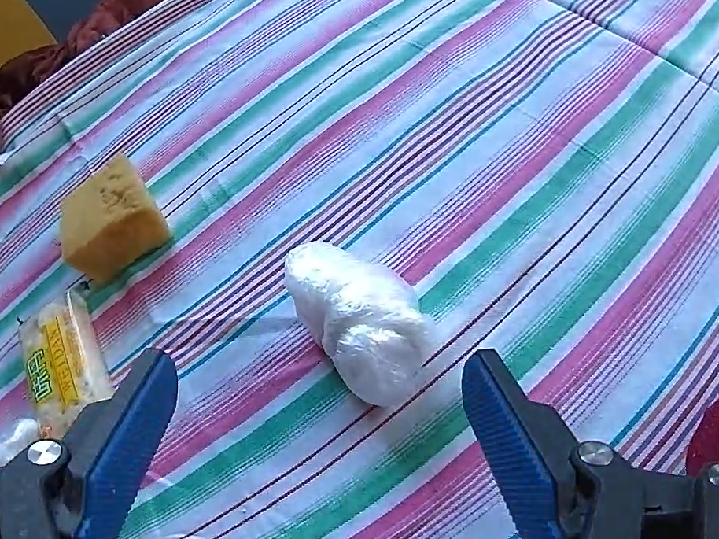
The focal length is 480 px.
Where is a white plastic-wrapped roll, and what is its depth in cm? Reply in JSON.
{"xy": [358, 319], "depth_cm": 16.9}
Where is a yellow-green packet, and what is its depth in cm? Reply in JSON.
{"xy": [64, 359], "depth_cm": 22.7}
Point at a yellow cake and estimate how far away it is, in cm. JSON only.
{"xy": [113, 219], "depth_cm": 25.4}
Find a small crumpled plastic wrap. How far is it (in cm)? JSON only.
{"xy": [7, 441], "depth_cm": 19.4}
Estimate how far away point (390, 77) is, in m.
0.284
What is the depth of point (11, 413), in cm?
24.3
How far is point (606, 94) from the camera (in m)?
0.224
